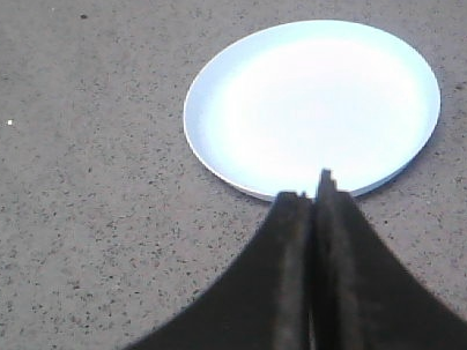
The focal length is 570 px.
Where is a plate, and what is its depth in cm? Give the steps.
Location: (301, 98)
Edge pixels: (184, 117), (439, 100)
Size in pixels = sqrt((439 - 184)**2 + (117 - 100)**2) = 256 px
Real size ~ 18.2 cm
Distance from the camera = focal length * real size / size in pixels = 570 * 18.2 / 256 = 40.5 cm
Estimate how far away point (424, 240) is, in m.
0.337
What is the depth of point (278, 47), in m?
0.472
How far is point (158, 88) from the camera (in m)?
0.461
